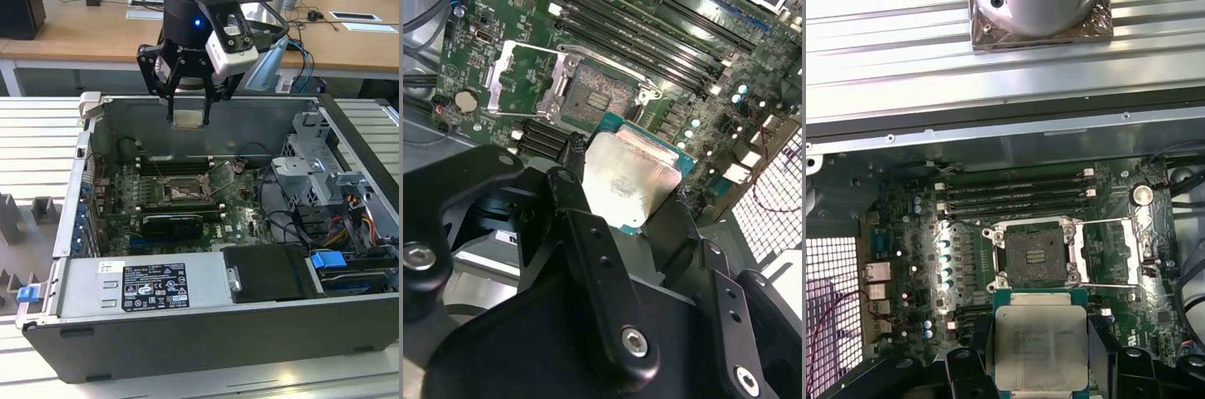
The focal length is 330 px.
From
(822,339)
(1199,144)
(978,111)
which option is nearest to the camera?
(978,111)

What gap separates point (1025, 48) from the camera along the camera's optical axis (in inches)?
14.74

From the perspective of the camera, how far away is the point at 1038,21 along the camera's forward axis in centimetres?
34.6

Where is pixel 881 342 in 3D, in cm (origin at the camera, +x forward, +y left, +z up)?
(31.8, 11.9, -13.7)

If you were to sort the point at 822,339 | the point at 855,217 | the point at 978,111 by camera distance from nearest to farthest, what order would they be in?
the point at 978,111 → the point at 822,339 → the point at 855,217

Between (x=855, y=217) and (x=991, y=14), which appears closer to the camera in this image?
(x=855, y=217)

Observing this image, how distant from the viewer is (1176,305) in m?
0.31

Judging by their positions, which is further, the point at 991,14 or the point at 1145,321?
the point at 991,14

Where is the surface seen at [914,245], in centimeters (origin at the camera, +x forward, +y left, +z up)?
(34.0, 9.3, -4.7)

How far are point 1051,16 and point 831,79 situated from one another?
254 millimetres

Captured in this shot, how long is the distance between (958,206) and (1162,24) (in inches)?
12.03

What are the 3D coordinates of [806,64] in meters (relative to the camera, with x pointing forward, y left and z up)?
(0.385, 0.226, 0.154)

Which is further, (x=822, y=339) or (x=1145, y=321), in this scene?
(x=1145, y=321)

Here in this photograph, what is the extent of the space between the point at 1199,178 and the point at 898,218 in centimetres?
31.6

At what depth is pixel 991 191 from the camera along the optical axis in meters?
0.34

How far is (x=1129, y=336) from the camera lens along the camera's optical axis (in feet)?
1.04

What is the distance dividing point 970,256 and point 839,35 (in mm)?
297

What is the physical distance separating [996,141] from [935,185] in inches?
4.14

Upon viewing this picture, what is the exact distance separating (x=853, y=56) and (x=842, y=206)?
218 mm

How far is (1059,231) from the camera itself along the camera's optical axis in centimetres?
32.8

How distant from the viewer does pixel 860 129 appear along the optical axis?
0.20 meters

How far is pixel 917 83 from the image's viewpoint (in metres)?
0.38

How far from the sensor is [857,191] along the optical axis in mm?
267
